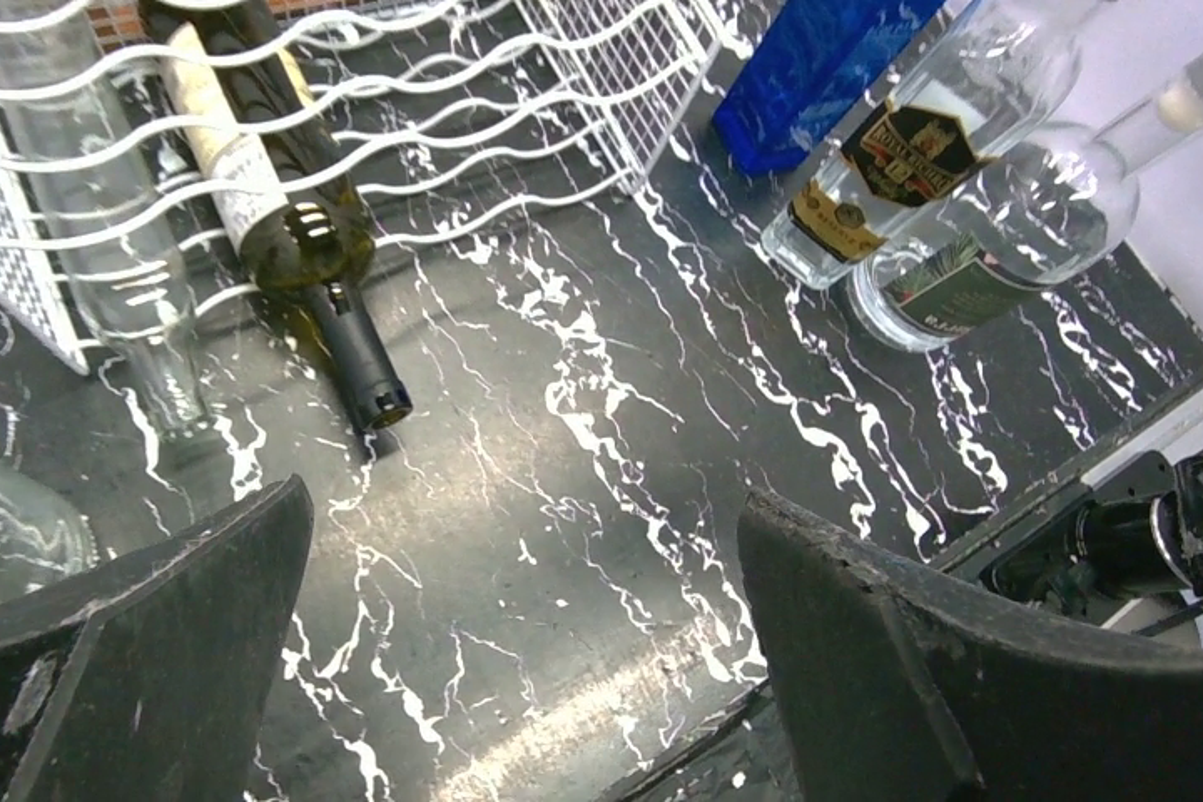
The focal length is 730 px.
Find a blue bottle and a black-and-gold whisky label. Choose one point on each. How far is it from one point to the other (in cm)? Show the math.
Blue bottle: at (836, 40), depth ~ 43.2 cm
Black-and-gold whisky label: at (909, 154), depth ~ 40.0 cm
Gap in the image plane ~ 8.5 cm
Depth gap = 43.2 - 40.0 = 3.2 cm
Total distance = sqrt(gap in the image plane**2 + depth gap**2) = sqrt(8.5**2 + 3.2**2) = 9.1 cm
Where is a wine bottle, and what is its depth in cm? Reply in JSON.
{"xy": [1036, 218], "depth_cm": 40.0}
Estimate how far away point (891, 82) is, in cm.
60.1
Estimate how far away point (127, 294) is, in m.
0.362
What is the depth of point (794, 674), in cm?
11.6
